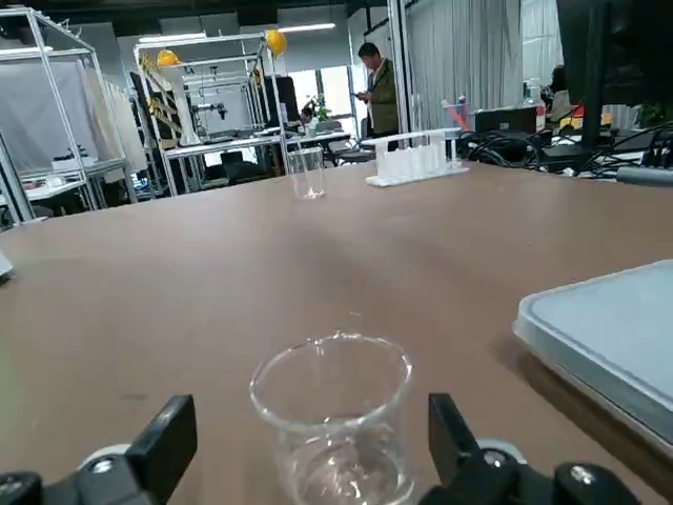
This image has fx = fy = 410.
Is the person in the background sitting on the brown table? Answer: No, the person is standing on the far side of the room.
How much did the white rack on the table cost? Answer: I can't tell what the rack cost from a photo.
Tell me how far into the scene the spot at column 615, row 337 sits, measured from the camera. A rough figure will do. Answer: 0.20 m
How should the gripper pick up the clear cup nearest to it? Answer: Close the jaws gently around its sides and keep it upright, since it may be breakable.
